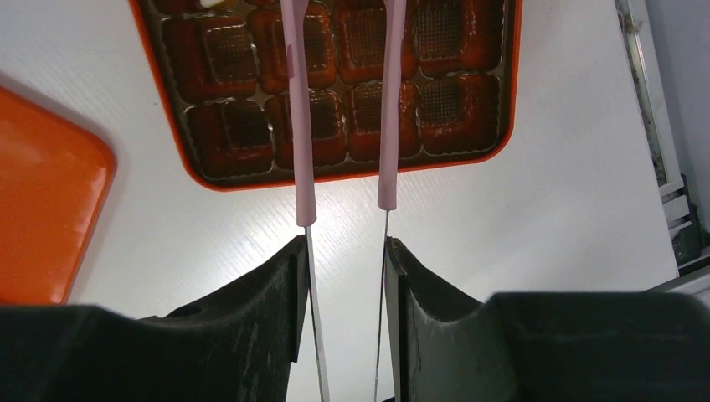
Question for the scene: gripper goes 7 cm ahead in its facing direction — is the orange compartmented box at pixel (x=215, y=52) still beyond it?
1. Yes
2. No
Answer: 1.
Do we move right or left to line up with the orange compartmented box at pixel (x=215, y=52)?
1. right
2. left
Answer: 2.
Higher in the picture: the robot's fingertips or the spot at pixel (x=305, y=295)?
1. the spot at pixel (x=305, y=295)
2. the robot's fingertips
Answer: 2.
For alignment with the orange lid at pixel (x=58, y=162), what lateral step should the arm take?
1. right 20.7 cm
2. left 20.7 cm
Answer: 2.
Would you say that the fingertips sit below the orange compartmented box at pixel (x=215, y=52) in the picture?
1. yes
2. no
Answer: 1.
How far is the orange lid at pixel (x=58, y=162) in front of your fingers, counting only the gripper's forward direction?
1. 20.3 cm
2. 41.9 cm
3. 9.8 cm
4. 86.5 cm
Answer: 3.
